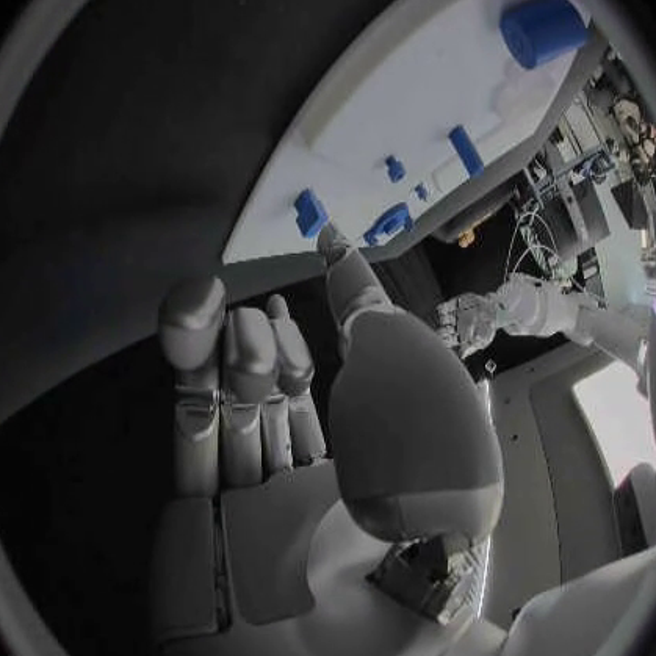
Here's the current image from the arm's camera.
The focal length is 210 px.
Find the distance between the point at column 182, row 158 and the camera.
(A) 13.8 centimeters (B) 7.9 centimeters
(B)
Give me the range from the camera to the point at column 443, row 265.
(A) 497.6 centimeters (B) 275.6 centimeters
(B)
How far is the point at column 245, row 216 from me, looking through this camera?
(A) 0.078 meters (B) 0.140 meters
(B)
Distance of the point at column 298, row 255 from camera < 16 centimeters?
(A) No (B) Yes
(A)
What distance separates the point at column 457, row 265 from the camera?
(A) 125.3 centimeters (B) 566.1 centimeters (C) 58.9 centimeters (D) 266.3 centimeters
(D)
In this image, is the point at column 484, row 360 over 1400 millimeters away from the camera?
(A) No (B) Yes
(B)
